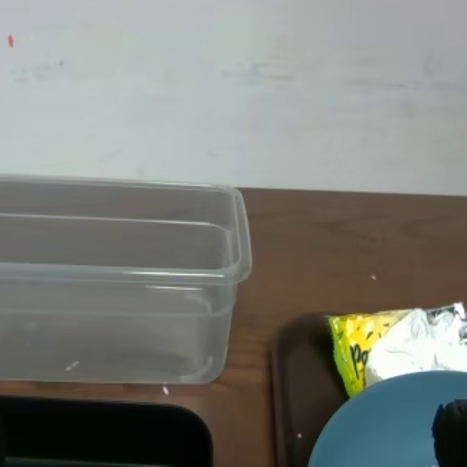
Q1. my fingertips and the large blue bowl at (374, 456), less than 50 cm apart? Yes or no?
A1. yes

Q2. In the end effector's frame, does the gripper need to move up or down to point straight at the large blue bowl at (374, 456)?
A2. down

